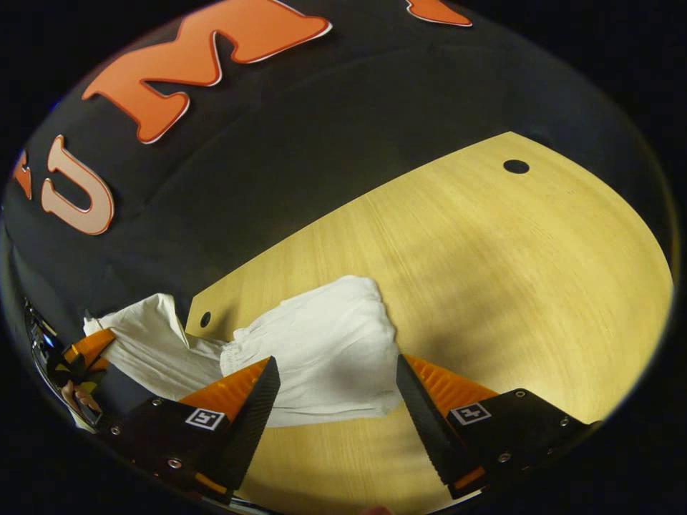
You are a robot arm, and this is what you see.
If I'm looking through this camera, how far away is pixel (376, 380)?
0.244 m
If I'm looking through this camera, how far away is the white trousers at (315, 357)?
0.294 m
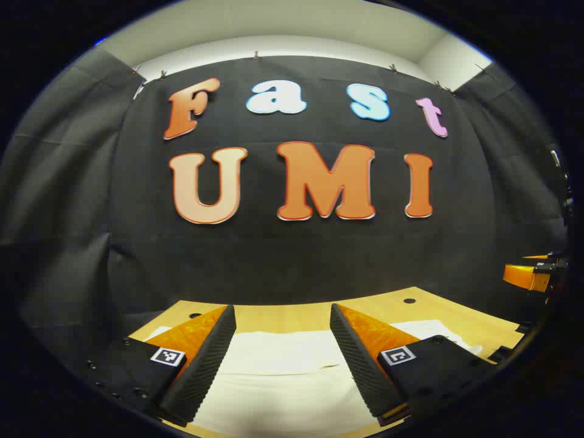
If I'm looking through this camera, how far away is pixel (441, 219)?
0.722 m
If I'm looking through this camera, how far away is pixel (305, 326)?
0.523 m
